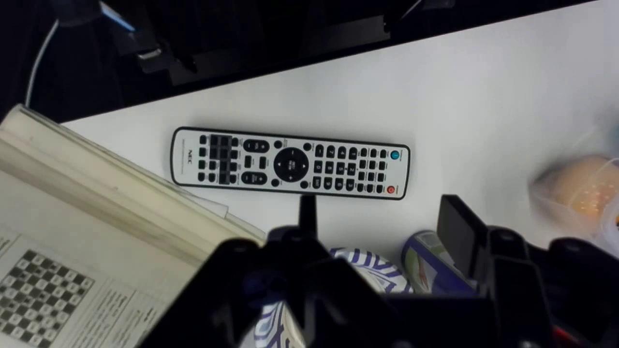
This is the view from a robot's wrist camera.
Input: Estimate how far from the lens the whole remote at (290, 163) is. (in millimeters) Roughly is fine. Number only.
Output: 307
Input: Please tell me the depth of the point at (415, 138) as seen from the camera. (in millimeters) Roughly is fine. Number only.
Output: 341
Input: What's the z-distance of the point at (495, 172) from the camera? (in millimeters) Roughly is fine. Number only.
Output: 355
Input: Who's farther from the camera here, the point at (426, 98) or the point at (117, 301)?
Output: point at (426, 98)
Input: Say the depth of the point at (264, 189). (in millimeters) Roughly is fine. Number only.
Output: 309
